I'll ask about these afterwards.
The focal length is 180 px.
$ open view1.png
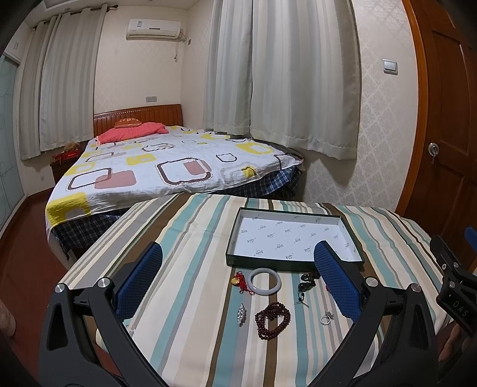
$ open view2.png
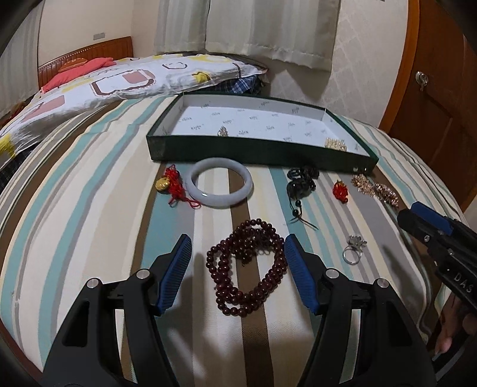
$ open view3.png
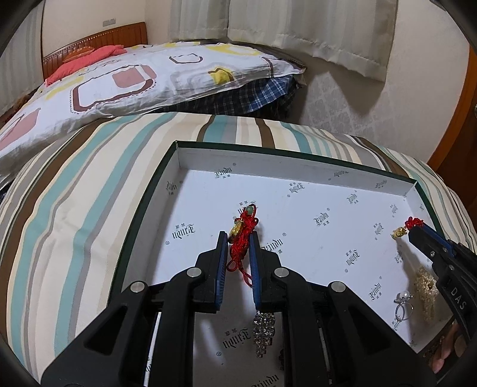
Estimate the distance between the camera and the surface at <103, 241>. 12.3 cm
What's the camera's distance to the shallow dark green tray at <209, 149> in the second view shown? 20.4 cm
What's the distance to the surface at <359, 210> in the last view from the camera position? 17.4 cm
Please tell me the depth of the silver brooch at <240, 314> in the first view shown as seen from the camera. 27.5 cm
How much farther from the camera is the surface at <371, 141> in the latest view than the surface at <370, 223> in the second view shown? 48.1 cm
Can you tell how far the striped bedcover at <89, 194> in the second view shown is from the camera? 15.8 cm
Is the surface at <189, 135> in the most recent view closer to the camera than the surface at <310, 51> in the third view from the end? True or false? true
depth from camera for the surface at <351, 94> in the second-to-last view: 71.6 cm
